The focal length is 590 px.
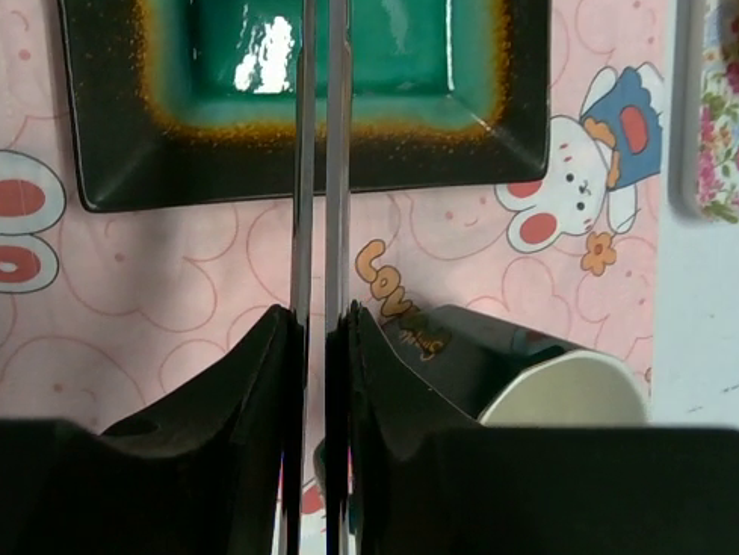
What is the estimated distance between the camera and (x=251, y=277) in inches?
10.34

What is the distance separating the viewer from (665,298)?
373 millimetres

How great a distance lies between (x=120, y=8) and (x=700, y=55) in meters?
0.311

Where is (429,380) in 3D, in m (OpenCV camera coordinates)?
(0.022, 0.038, 0.222)

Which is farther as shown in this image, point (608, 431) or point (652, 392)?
point (652, 392)

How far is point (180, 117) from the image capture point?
22.6cm

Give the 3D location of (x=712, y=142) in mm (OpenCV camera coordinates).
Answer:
(207, -82, 361)

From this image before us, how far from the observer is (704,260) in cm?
38.1

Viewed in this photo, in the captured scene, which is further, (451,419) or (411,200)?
(411,200)

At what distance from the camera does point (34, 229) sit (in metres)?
0.225

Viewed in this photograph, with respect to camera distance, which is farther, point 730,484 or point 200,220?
point 200,220

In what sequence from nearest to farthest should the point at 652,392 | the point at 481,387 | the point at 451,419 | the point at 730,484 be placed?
the point at 730,484 → the point at 451,419 → the point at 481,387 → the point at 652,392

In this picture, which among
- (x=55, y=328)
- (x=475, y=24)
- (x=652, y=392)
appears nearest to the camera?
(x=55, y=328)

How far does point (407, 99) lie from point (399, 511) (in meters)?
0.239

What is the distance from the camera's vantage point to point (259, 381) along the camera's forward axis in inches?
3.73

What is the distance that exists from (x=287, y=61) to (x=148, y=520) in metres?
0.224

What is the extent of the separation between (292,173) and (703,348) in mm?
308

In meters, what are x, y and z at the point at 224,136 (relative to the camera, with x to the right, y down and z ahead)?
(-0.059, -0.057, 0.235)

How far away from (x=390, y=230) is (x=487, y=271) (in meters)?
0.062

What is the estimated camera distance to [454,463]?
33mm

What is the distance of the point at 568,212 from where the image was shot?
0.327 metres

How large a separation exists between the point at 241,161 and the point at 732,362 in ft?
1.185

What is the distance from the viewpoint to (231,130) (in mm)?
237
